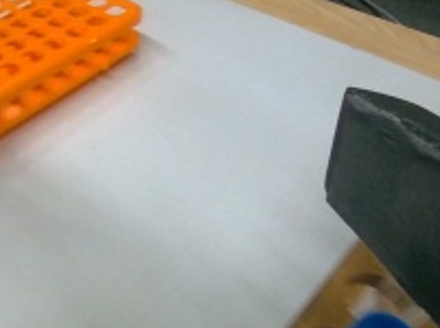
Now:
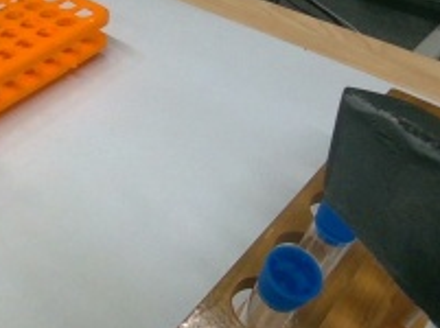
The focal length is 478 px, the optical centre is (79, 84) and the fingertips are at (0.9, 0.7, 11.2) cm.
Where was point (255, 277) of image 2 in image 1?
out of view
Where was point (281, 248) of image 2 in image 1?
[370, 314]
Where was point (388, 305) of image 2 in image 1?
out of view
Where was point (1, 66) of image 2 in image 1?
[29, 69]
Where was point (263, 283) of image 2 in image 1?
out of view
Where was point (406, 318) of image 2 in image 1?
out of view
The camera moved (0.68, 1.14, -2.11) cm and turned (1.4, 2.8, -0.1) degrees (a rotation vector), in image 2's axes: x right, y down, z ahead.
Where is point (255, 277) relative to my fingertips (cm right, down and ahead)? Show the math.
Same point in image 1: out of view, so can't triangulate
Depth by eye: about 18.4 cm
Right of the camera = (x - centre x) * depth / focal length = (255 - 79) * 18.4 / 478 = 6.8 cm
Down from the camera = (y - centre y) * depth / focal length = (277 - 84) * 18.4 / 478 = 7.4 cm
From the fingertips = (right, down, depth) - fingertips = (6.8, 7.4, 18.4) - (0.9, 0.7, 11.2) = (5.9, 6.7, 7.2) cm
Would the fingertips close on that exact spot? no
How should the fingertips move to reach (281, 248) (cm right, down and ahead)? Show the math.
Same point in image 1: (370, 314)
Lens distortion: small
Corrected for the turn = (370, 314) rotated by (-1.4, -2.8, 0.1) degrees = (342, 322)
Disparity in y = 322 - 248 = 74 px
Pixels from centre = 322 - 84 = 238 px
Depth = (focal length * move down - pixels from centre * move ahead) / disparity = (478 * 1.14 - 238 * (-2.11)) / 74 = (544.92 - (-502.18)) / 74 = 1047.1 / 74 = 14.1 cm
Right of the camera = (x - centre x) * depth / focal length = (281 - 79) * 14.1 / 478 = 6.0 cm
Down from the camera = (y - centre y) * depth / focal length = (248 - 84) * 14.1 / 478 = 4.8 cm
From the fingertips = (right, down, depth) - fingertips = (6.0, 4.8, 14.1) - (0.9, 0.7, 11.2) = (5.1, 4.1, 2.9) cm
Would the fingertips close on that exact spot? no
